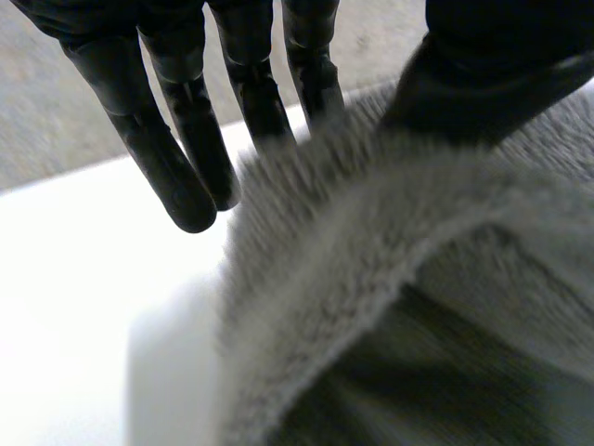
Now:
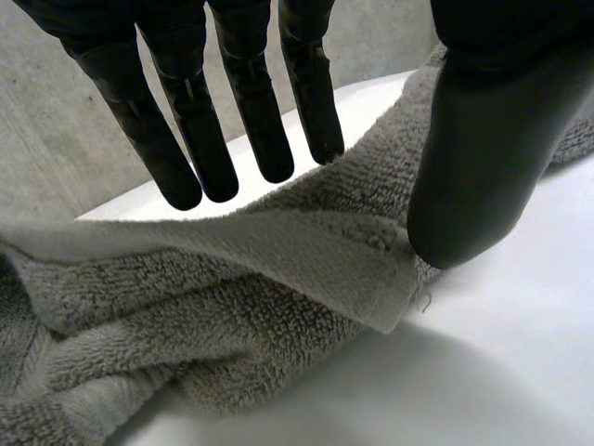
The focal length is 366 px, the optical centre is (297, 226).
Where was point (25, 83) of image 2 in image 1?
out of view
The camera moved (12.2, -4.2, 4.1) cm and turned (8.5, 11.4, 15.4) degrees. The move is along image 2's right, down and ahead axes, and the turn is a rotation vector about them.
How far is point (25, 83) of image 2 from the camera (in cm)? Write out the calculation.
Same point in image 1: out of view, so can't triangulate
Depth by eye ≈ 50.5 cm
